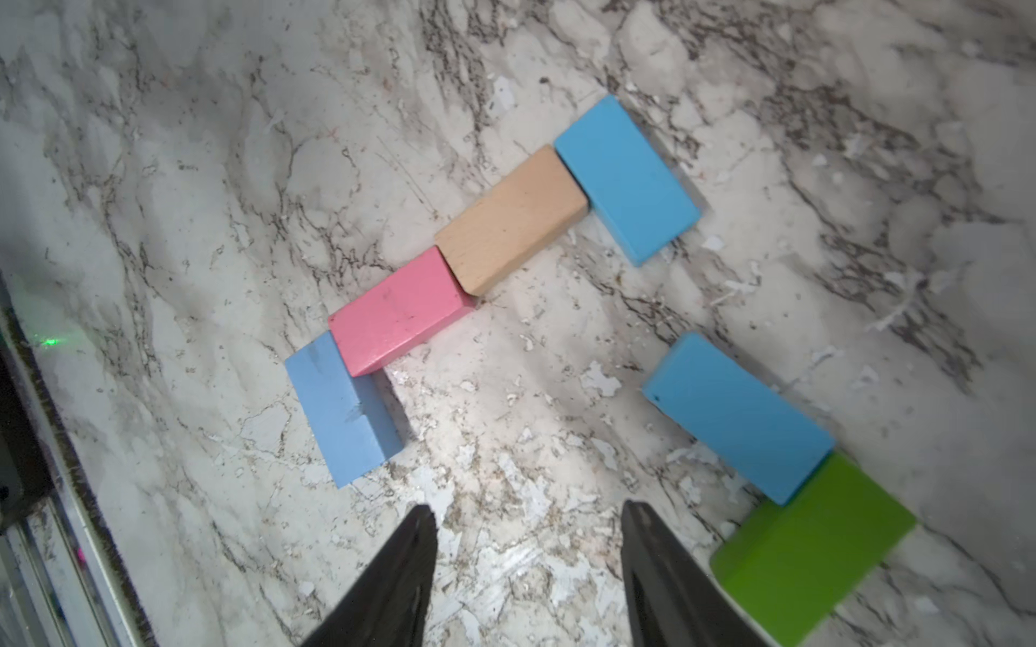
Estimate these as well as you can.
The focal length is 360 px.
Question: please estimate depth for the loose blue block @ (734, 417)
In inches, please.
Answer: 5.1in.

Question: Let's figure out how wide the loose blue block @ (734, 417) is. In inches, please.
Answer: 1.1in.

